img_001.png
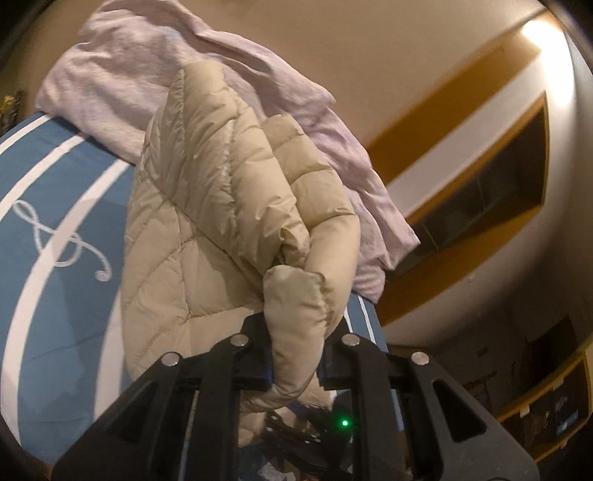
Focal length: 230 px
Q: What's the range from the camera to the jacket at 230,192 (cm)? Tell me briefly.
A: Its depth is about 11.2 centimeters.
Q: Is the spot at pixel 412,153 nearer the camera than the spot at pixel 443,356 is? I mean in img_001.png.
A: yes
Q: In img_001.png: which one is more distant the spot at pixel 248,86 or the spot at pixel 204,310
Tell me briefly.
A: The more distant is the spot at pixel 248,86.
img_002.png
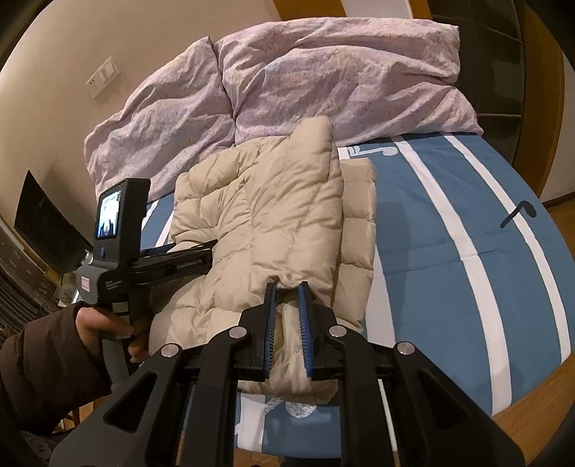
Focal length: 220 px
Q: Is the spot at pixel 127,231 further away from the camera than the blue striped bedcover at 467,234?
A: no
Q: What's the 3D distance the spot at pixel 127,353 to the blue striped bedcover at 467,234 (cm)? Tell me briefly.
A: Roughly 41.9 centimeters.
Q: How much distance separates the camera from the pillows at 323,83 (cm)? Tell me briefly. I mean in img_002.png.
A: It's 35.5 centimeters away.
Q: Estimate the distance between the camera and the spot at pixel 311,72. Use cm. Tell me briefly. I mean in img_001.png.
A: Roughly 43.0 centimeters.
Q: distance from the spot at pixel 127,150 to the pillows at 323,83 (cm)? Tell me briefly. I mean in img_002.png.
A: 58.5 centimeters
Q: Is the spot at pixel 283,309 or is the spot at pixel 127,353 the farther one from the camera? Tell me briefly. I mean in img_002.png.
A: Looks like the spot at pixel 127,353.
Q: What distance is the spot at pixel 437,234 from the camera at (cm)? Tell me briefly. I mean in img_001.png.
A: Somewhere near 143.8 centimeters.
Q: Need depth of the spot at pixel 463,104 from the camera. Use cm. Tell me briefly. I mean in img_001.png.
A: Estimated at 48.4 centimeters.
